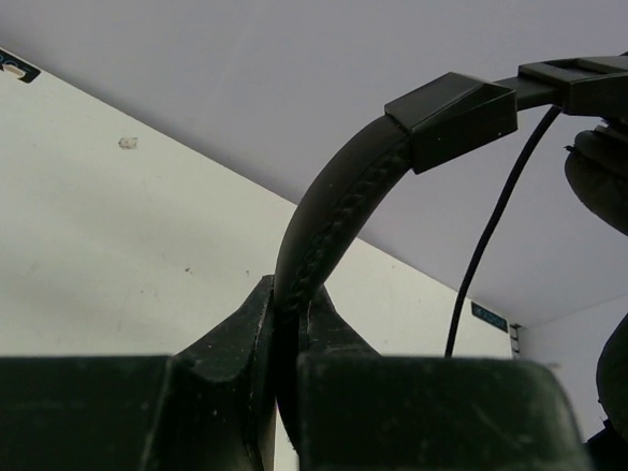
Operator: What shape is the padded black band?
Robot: A curved arch
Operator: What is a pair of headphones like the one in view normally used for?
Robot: It is normally used for listening to audio.
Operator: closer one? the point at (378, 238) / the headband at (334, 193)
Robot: headband at (334, 193)
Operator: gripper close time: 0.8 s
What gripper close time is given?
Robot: The gripper close time given is 0.8 s.
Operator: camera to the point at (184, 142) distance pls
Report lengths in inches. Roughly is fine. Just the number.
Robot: 27
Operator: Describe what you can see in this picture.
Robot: A black, padded band with a stitched seam curves up from the bottom center toward the upper right, where it joins black plastic parts, a thin cable and dark rounded pads. Dark gripper fingers fill the bottom edge. Behind them is a plain off-white surface with a few small marks, next to a grey area.
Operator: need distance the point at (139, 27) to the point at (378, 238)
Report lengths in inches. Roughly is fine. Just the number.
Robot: 20
